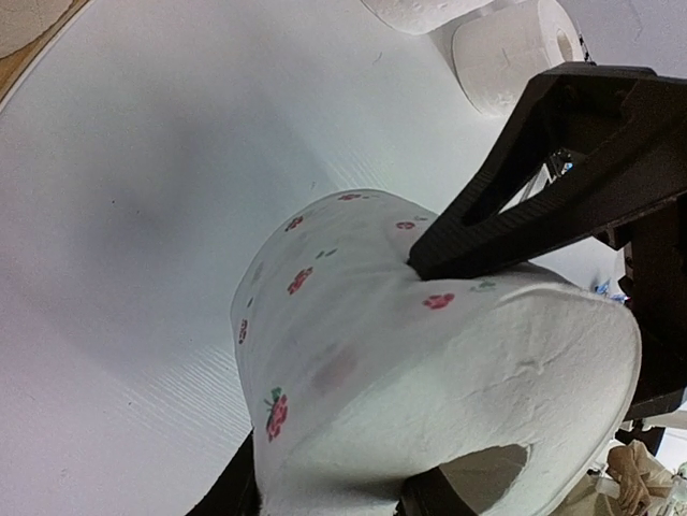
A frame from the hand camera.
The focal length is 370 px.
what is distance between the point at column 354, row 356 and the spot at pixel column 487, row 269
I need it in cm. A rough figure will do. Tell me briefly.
I get 4 centimeters.
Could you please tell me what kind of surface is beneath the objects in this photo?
A smooth white surface
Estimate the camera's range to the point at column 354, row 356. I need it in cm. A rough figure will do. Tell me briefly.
That's 6 centimeters.
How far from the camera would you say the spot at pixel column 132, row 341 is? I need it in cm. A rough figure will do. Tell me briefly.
Around 19 centimeters.
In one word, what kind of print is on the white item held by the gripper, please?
Floral
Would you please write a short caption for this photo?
A black gripper holds a white roll printed with small red flowers above a white surface, with plain white rolls nearby.
